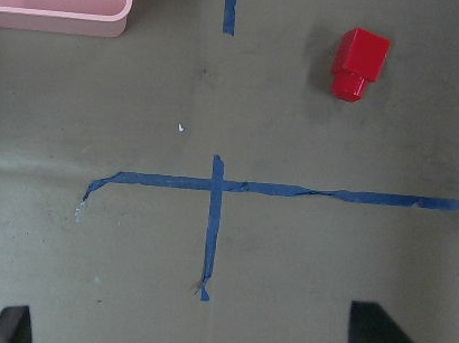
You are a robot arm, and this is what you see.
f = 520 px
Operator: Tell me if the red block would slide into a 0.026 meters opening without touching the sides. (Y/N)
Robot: N.
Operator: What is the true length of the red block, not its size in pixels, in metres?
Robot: 0.060
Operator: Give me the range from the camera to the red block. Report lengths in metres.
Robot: 0.430
